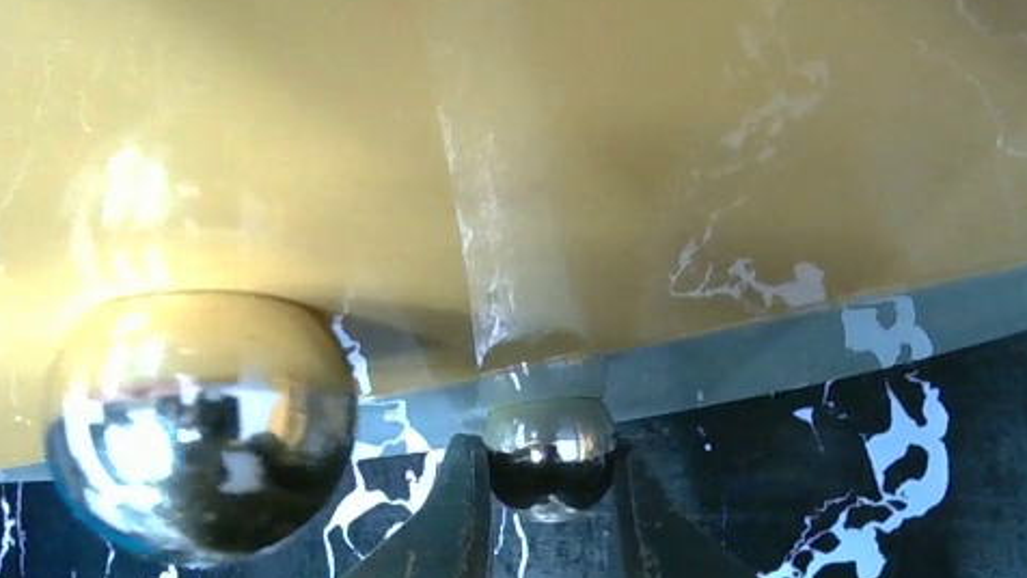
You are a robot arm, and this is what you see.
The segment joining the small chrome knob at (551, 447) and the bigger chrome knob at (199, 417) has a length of 2.3 inches.
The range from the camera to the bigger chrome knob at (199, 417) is 3.2 inches.
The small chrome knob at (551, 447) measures 0.8 inches across.
